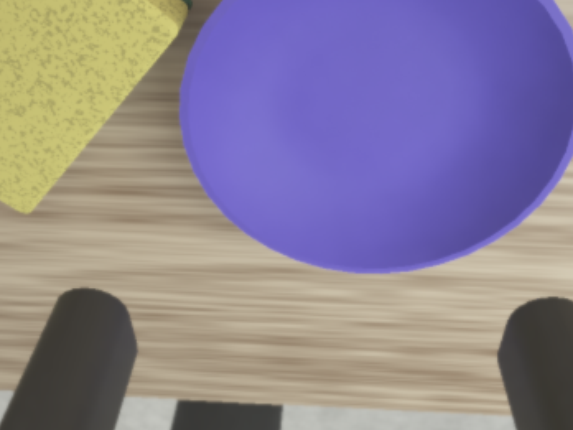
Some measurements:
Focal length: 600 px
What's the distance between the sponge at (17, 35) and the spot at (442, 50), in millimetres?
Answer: roughly 141 mm
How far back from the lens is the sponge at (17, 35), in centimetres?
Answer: The sponge at (17, 35) sits about 19.0 cm away.
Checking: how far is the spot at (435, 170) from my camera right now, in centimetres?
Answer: Depth: 23.7 cm.
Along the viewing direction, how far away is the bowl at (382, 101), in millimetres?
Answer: I'd say 220 mm.
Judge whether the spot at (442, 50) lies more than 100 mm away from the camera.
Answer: yes
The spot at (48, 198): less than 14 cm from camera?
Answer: no
